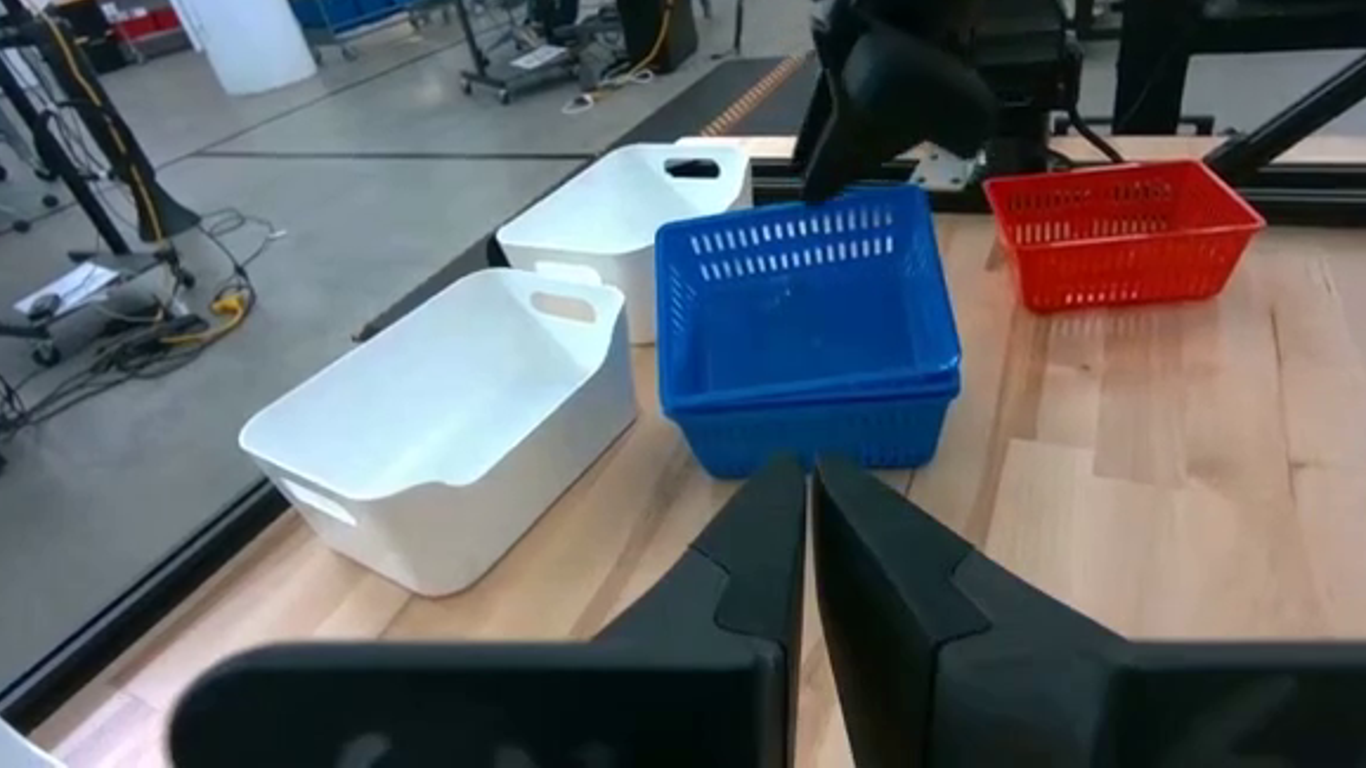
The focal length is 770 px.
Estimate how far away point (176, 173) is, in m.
4.180
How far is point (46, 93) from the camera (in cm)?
280.1
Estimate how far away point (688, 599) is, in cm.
6.4
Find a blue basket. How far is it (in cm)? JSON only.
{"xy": [807, 317], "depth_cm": 46.1}
